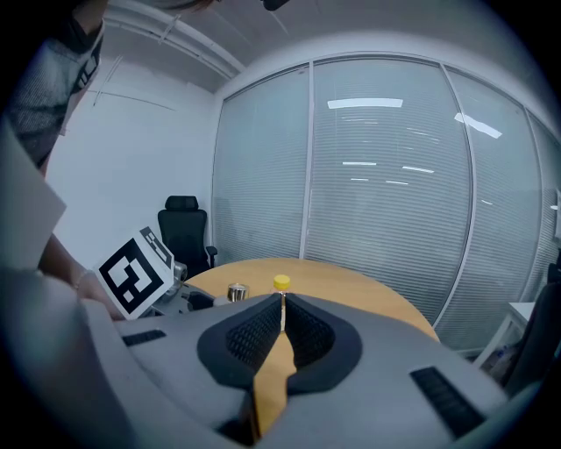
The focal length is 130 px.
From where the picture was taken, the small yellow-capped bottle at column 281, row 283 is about 304 mm away.
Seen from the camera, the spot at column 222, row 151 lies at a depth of 1205 mm.
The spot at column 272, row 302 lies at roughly 94 mm from the camera.
